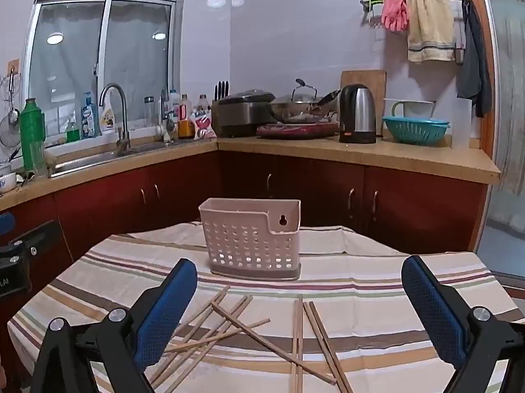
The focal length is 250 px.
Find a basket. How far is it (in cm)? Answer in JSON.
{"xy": [251, 237], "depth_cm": 44.5}
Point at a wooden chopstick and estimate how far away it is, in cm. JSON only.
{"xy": [219, 309], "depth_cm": 37.3}
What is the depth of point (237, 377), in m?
0.261
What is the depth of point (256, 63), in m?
1.607
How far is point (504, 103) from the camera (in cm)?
97.9
